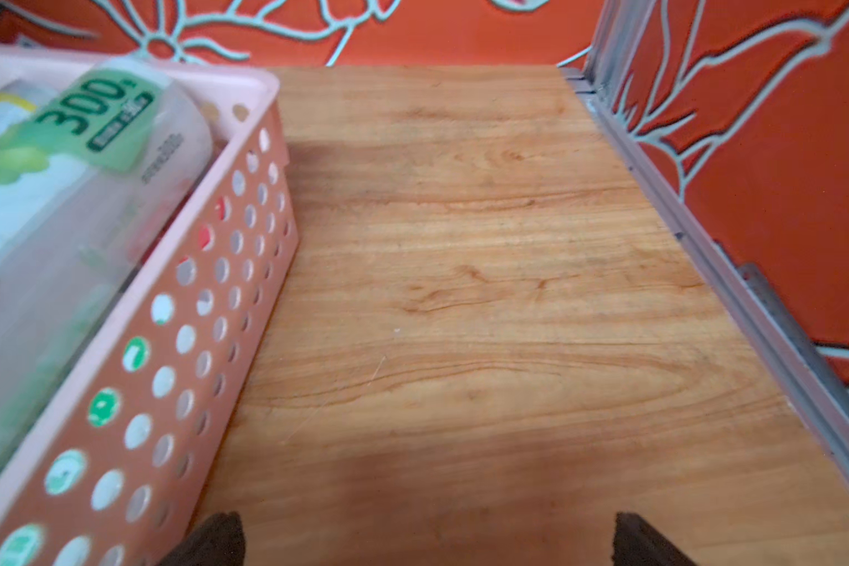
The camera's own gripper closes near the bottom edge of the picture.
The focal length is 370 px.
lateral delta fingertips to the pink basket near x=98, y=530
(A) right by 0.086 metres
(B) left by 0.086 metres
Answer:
B
